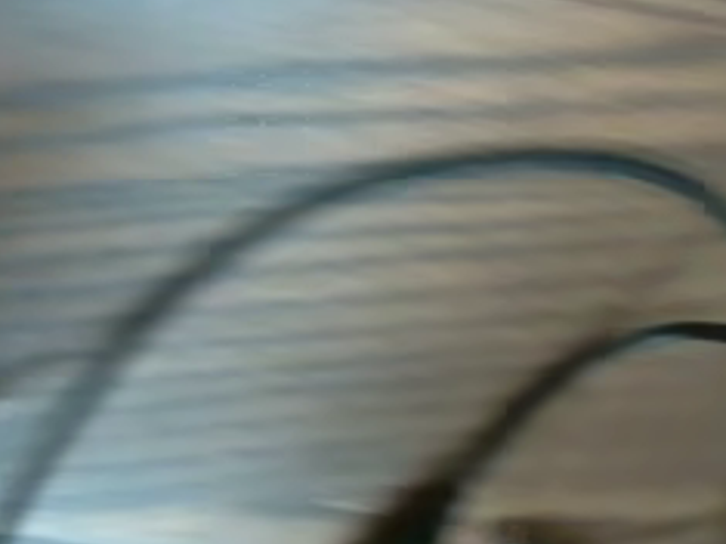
How far is the spot at <653, 245> from me, looking through this camera? -> ~24.4 centimetres
Compute the depth of the spot at <193, 496> in camera coordinates. -> ~22.6 centimetres
Let me check the distance from the spot at <193, 496> to the spot at <548, 159>. -> ~11.0 centimetres
